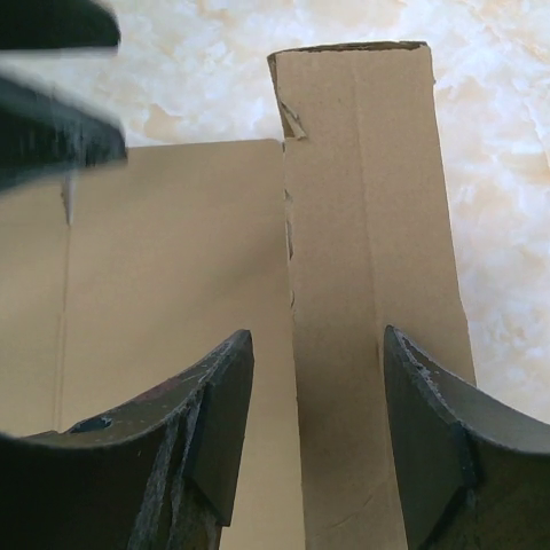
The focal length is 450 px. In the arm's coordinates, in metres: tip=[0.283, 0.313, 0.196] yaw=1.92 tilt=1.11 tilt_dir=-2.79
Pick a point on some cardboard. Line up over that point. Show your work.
Cardboard: at (371, 262)
Where the gripper would land: (318, 341)
Offset right in the image ≈ 0.018 m
Offset up in the image ≈ 0.027 m
Image right, in the arm's axes = (cos(yaw), sin(yaw)) = (cos(1.92), sin(1.92)) = (-0.342, 0.940)
Image up, in the arm's axes = (-sin(yaw), cos(yaw)) = (-0.940, -0.342)
Move = offset right × image right + offset up × image up = 0.018 × (-0.342, 0.940) + 0.027 × (-0.940, -0.342) = (-0.032, 0.008) m
New position = tip + move = (0.283, 0.313) + (-0.032, 0.008) = (0.251, 0.321) m
Distance to move = √((-0.032)² + 0.008²) = 0.033 m
Already lined up (within 0.02 m)? 0.033 ≥ 0.02, so no
